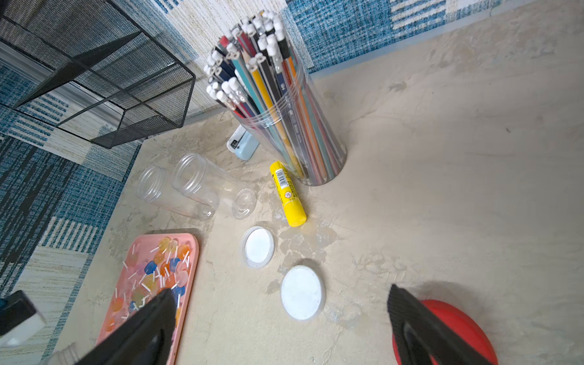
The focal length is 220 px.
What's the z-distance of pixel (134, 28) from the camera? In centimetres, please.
I'd say 40.9 centimetres.

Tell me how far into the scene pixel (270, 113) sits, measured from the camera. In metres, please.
0.198 metres, roughly.

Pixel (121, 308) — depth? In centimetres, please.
I'd estimate 41.0 centimetres.

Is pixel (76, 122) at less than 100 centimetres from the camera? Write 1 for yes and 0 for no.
1

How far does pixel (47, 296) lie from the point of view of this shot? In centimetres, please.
I'd say 53.1 centimetres.

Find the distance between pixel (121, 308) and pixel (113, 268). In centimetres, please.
Best guess: 13.2 centimetres.

